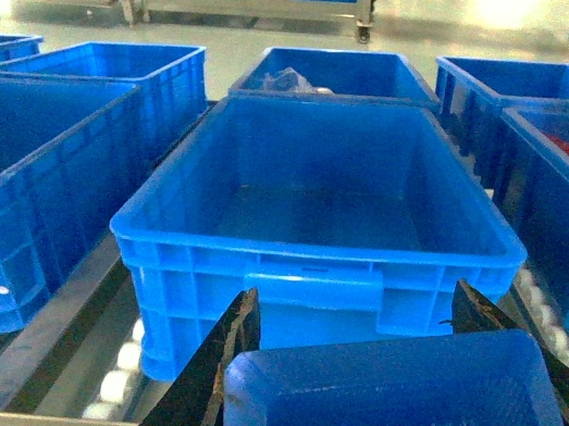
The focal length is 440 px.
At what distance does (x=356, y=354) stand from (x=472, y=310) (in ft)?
0.079

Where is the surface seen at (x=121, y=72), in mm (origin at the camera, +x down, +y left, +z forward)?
(-371, 425, 1171)

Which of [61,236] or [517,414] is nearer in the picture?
[517,414]

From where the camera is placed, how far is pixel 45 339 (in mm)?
439

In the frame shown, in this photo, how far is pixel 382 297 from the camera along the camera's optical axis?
0.314 m

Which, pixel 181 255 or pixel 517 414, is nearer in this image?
pixel 517 414

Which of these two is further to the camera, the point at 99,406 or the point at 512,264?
the point at 99,406

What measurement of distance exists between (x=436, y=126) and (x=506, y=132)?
0.150 metres

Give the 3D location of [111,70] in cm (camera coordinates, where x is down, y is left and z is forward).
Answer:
(-37.3, 44.7, 116.3)

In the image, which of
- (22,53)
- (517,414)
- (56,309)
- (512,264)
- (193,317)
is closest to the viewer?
(517,414)

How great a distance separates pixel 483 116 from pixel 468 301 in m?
0.767

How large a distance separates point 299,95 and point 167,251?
0.447 m

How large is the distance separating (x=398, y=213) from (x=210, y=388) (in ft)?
2.130

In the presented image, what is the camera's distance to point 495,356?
0.217 ft

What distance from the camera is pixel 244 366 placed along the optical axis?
72 millimetres

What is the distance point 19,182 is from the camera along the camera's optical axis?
0.441m

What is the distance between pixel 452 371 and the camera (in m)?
0.064

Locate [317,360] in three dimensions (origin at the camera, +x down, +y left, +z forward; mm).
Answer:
(22, -5, 66)

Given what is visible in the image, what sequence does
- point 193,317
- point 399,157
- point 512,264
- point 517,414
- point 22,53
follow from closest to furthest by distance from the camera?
1. point 517,414
2. point 512,264
3. point 193,317
4. point 399,157
5. point 22,53

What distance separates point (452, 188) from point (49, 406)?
45.3 centimetres

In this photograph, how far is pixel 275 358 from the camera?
6.7 centimetres

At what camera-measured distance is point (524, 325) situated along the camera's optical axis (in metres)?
0.521

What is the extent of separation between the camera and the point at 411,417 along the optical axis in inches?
2.34
